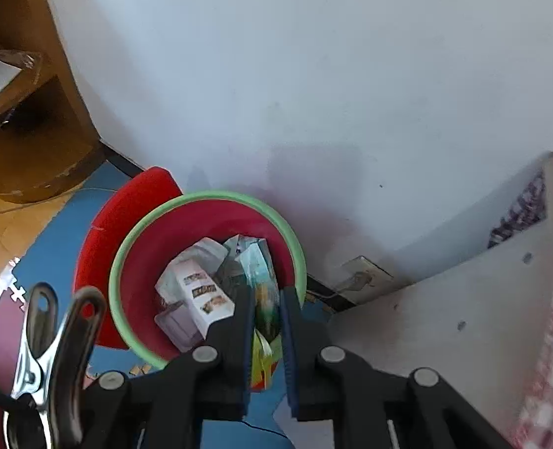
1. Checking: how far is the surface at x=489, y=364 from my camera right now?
21.0 cm
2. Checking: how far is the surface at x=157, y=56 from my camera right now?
38.1 cm
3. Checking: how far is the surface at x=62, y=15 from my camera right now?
37.6 cm
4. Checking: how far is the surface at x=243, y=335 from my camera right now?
8.9 cm
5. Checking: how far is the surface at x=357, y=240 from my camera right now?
51.6 cm
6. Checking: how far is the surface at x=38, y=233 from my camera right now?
77.3 cm
